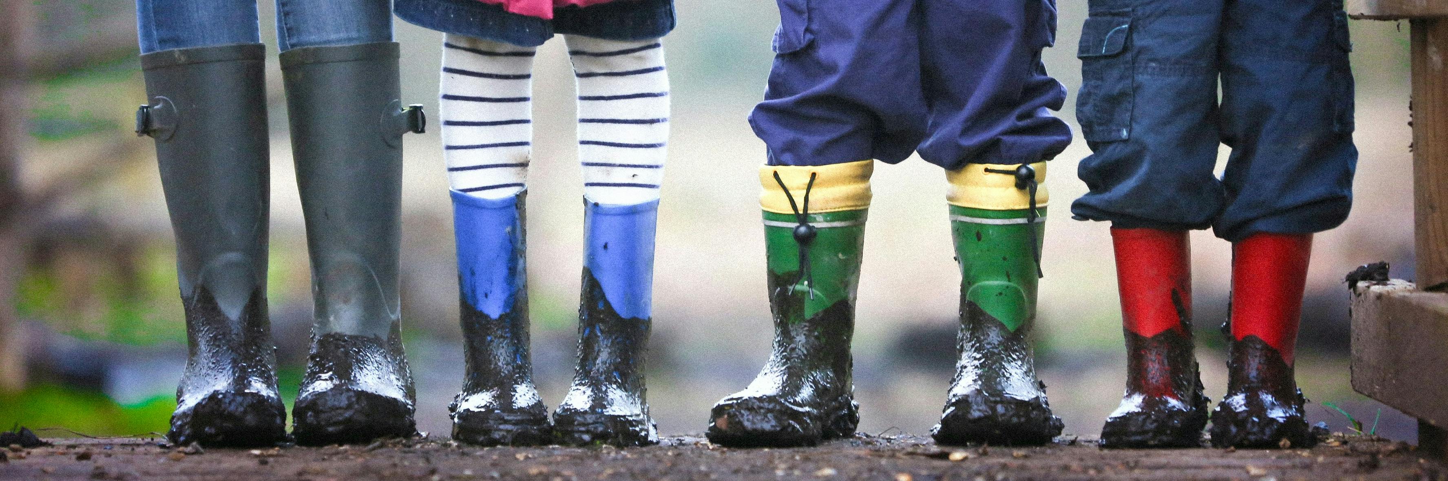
Measured from the camera, the red wellington boot at pixel [1156, 345] is 1.71 metres away.
Measured from the camera, the yellow boot cuff at pixel [824, 187] is 1.76 metres away.
Measured from the camera, the grey wellington boot at pixel [351, 239] is 1.78 metres away.
Measured from the camera, the blue wellington boot at pixel [494, 326] is 1.77 metres away.
Measured from the camera, the spot at [1293, 232] is 1.68 metres away.
